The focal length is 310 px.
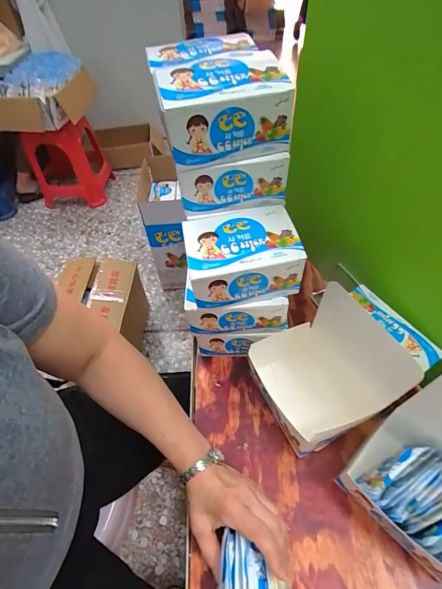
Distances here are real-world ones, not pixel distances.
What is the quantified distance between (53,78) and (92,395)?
1.751m

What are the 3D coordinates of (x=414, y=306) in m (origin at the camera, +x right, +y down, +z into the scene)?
(0.425, 0.027, 0.691)

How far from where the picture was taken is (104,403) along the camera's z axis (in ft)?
1.251

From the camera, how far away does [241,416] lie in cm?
47.5

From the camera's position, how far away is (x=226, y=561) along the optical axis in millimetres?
330

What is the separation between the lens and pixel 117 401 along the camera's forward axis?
1.237ft

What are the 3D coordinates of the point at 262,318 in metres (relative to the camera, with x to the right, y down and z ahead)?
(0.060, 0.035, 0.447)

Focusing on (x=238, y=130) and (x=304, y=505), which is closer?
(x=238, y=130)

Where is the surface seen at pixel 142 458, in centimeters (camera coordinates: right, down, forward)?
(-14.2, 29.6, 56.8)

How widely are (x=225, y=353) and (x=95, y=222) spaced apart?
1541 mm

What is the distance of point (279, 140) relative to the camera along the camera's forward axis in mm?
379

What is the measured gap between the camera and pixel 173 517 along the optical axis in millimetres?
913

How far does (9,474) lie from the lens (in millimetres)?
212

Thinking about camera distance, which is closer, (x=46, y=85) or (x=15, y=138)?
(x=46, y=85)

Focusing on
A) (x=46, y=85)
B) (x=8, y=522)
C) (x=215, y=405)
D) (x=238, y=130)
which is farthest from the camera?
(x=46, y=85)

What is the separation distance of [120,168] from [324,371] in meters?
1.979

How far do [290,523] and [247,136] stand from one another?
0.474m

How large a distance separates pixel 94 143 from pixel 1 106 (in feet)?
1.777

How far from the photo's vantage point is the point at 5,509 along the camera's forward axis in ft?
0.680

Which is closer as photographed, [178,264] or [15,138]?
[178,264]

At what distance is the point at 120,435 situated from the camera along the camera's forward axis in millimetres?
572

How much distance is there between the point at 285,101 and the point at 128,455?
59.4 cm

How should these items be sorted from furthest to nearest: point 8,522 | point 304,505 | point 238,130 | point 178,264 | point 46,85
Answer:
point 46,85
point 178,264
point 304,505
point 238,130
point 8,522
